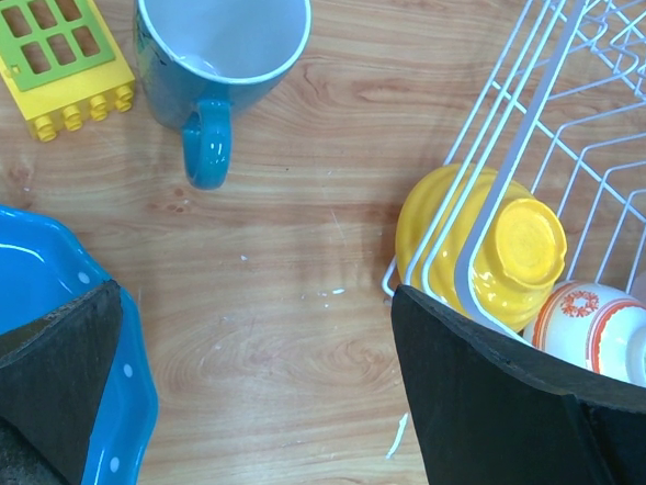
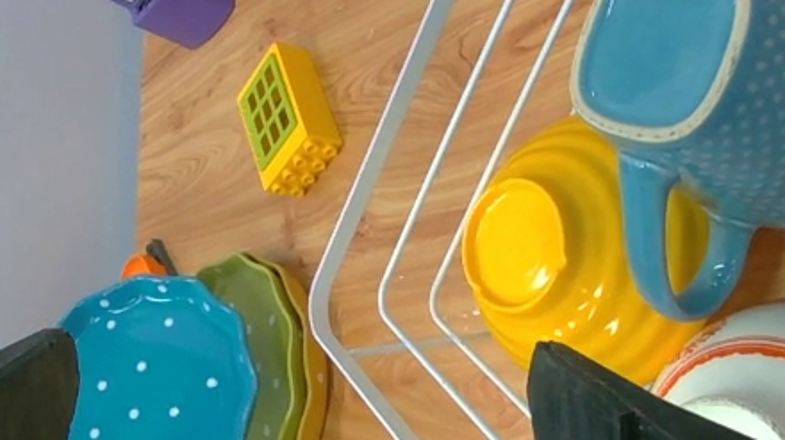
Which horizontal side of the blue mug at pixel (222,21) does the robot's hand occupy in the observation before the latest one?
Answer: Right.
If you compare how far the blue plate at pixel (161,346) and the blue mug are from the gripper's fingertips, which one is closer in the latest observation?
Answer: The blue mug.
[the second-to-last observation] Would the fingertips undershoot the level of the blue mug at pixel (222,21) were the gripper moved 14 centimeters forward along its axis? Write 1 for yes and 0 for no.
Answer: 1
